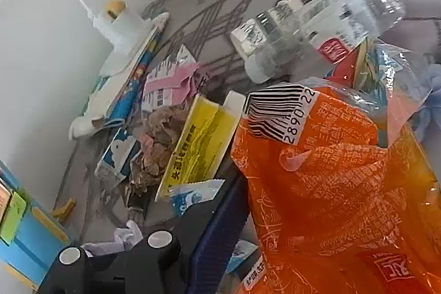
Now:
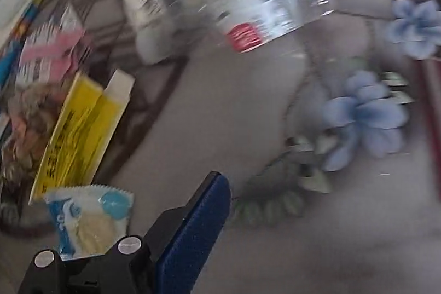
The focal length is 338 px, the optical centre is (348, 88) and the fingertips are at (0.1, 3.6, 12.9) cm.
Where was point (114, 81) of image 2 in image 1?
[229, 99]
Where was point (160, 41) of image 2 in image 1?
[265, 64]
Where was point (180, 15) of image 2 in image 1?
[279, 40]
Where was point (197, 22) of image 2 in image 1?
[294, 44]
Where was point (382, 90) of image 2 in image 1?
out of view
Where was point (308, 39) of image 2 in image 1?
[388, 44]
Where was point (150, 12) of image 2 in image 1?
[253, 41]
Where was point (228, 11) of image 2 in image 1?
[316, 31]
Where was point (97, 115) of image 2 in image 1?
[216, 126]
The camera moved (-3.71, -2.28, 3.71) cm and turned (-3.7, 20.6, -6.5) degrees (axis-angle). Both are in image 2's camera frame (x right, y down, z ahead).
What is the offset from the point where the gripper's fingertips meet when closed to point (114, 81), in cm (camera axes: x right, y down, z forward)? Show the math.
Match in image 1: (229, 99)
Lens distortion: too large to triangulate
Depth ≈ 22.8 cm
Right of the camera ≈ -19.2 cm
Down from the camera ≈ -0.6 cm
From the fingertips = (right, down, depth) - fingertips = (-19.2, -0.6, 22.8) - (0.1, 3.6, 12.9) = (-19.3, -4.2, 9.9) cm
Would closing now pinch that exact spot? no
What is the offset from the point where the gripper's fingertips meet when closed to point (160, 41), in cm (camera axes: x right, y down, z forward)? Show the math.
Match in image 1: (265, 64)
Lens distortion: too large to triangulate
Depth ≈ 24.9 cm
Right of the camera ≈ -15.7 cm
Down from the camera ≈ -3.9 cm
From the fingertips = (right, down, depth) - fingertips = (-15.7, -3.9, 24.9) - (0.1, 3.6, 12.9) = (-15.8, -7.5, 12.0) cm
Would closing now pinch that exact spot? no
